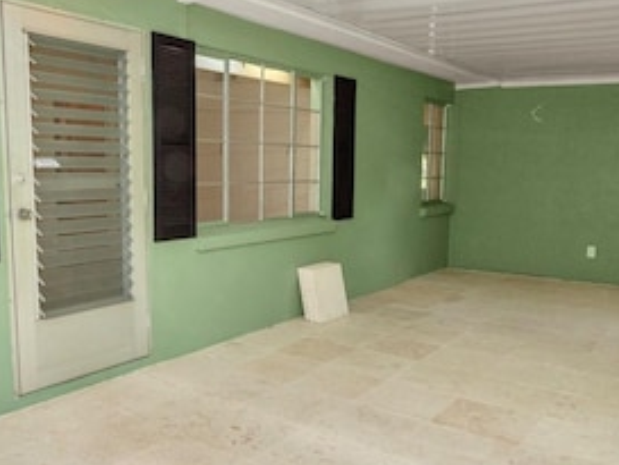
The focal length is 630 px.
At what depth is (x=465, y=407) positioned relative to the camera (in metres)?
3.55

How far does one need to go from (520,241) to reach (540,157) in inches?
40.4

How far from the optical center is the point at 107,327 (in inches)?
148

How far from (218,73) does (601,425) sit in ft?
11.5

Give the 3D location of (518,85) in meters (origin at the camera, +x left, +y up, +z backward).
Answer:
(-2.45, 1.73, -7.61)

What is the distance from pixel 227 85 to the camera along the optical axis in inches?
183

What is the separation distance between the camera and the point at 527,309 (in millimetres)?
6019

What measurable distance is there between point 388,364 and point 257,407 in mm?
1167

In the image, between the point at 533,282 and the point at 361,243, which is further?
the point at 533,282

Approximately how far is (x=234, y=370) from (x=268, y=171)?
2055mm

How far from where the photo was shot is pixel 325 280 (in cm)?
540

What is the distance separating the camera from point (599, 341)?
5.00 m

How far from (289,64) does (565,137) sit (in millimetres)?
3885

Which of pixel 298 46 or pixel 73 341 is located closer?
pixel 73 341

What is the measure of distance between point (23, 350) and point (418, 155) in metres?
4.90

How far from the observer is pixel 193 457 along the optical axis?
112 inches

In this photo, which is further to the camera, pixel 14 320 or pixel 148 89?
pixel 148 89

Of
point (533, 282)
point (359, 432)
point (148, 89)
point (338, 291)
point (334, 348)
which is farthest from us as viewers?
point (533, 282)

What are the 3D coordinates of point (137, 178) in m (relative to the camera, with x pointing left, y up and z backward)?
(1.08, 0.33, -3.87)

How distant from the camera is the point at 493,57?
6.22 metres

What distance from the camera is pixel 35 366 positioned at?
3368 millimetres

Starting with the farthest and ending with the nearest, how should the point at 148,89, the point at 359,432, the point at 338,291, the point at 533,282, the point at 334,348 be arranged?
the point at 533,282 → the point at 338,291 → the point at 334,348 → the point at 148,89 → the point at 359,432

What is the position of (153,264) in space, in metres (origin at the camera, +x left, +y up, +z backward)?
(1.03, -0.21, -4.03)
